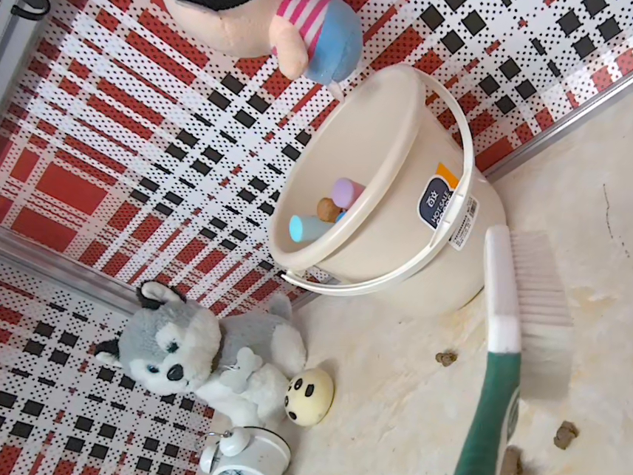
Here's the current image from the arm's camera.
Tell me how far into the scene pixel column 363, row 461 sits, measured from the camera. Answer in cm.
53
What's the camera's distance to pixel column 256, row 445? Answer in cm.
61
quick q: the brush near column 506, row 288 farther from cam than pixel column 22, row 63? (Y/N)
N
Is pixel column 179, row 381 or is pixel column 378, row 216 the farther one from the camera?
pixel column 179, row 381
21 cm — is pixel column 393, row 261 closer than that to the camera? (Y/N)
N
How far does the camera sit from pixel column 158, row 144? Answer in cm.
74
